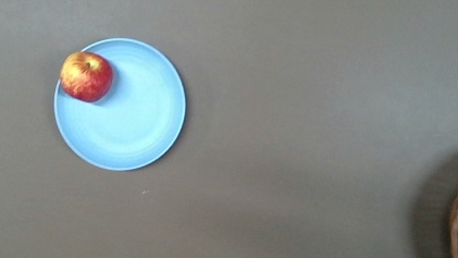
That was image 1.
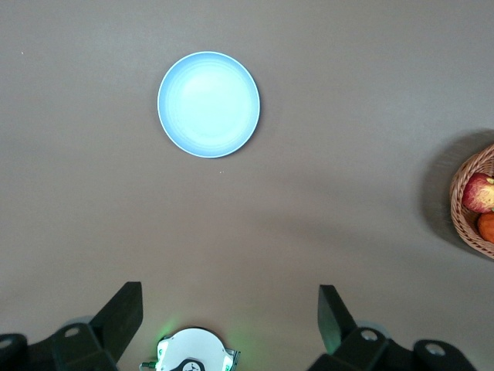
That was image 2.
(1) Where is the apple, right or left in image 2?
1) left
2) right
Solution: 2)
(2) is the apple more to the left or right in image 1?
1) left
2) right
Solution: 1)
